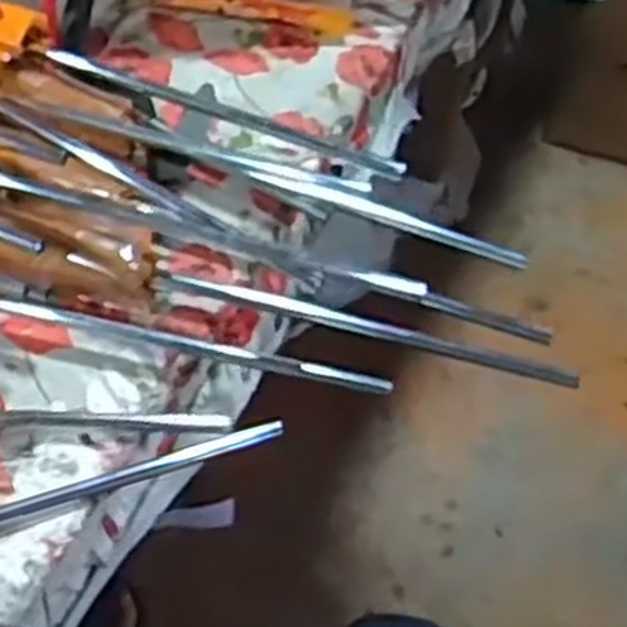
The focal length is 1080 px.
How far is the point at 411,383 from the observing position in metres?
1.473

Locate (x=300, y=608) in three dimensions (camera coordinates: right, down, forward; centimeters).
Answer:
(-1.9, 36.6, 137.8)

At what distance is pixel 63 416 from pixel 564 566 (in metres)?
1.013

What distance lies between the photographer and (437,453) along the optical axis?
1.472m

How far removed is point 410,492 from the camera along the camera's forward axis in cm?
145.9

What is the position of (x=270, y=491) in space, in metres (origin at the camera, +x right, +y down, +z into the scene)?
(-0.057, 0.224, 1.389)

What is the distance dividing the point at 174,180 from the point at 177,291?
8.9cm

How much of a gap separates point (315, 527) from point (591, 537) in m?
0.365

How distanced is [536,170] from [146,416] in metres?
1.362

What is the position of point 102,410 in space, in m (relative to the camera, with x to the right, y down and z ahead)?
(-0.120, 0.055, 0.606)

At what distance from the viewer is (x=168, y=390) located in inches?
24.48

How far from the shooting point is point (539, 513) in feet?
4.849

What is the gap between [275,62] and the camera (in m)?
0.784

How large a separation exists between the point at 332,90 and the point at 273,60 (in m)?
0.051

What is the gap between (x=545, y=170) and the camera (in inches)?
72.79

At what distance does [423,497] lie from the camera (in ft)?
4.793

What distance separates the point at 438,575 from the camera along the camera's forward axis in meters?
1.438
